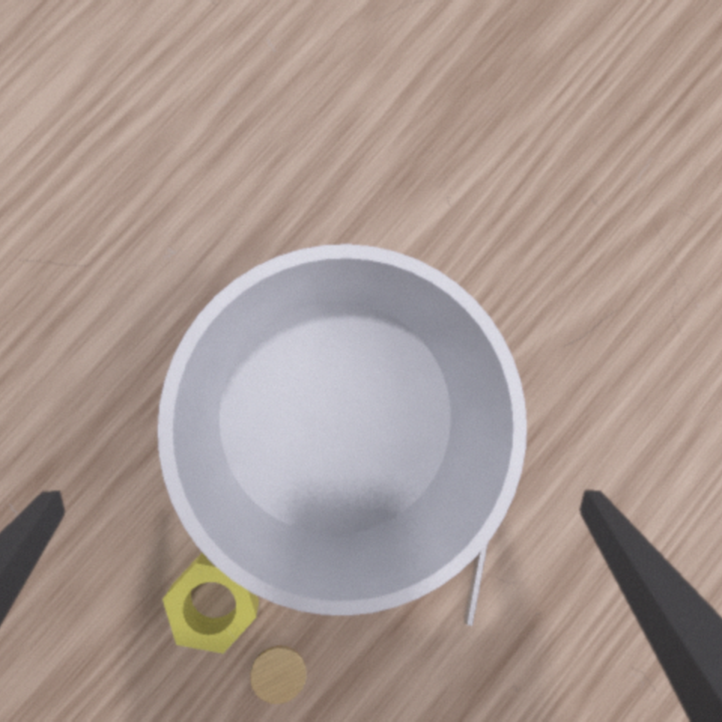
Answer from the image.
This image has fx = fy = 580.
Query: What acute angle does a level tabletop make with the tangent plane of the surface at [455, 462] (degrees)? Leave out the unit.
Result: 79
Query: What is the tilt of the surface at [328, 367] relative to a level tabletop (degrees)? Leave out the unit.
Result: 0
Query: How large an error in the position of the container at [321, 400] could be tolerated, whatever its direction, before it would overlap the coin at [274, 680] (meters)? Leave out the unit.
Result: 0.036
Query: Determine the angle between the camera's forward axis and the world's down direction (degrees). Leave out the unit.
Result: 6
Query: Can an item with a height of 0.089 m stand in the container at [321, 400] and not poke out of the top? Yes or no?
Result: No
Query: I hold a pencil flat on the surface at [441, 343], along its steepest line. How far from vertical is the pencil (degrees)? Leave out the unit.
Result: 11
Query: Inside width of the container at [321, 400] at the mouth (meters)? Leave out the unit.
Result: 0.091
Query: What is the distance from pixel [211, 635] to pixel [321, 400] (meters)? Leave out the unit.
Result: 0.081
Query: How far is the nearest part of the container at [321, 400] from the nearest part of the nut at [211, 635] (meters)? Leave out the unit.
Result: 0.012
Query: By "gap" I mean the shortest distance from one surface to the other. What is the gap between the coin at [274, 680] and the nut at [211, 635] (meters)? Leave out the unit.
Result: 0.012
